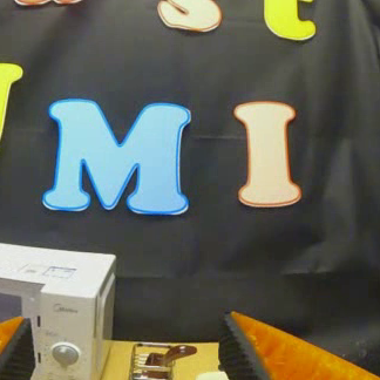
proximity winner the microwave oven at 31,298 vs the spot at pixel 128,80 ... the microwave oven at 31,298
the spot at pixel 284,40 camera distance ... 39.0 inches
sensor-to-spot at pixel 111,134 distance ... 35.0 inches
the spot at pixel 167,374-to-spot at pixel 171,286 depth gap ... 13.2 inches
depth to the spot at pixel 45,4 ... 34.6 inches
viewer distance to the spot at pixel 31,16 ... 34.1 inches
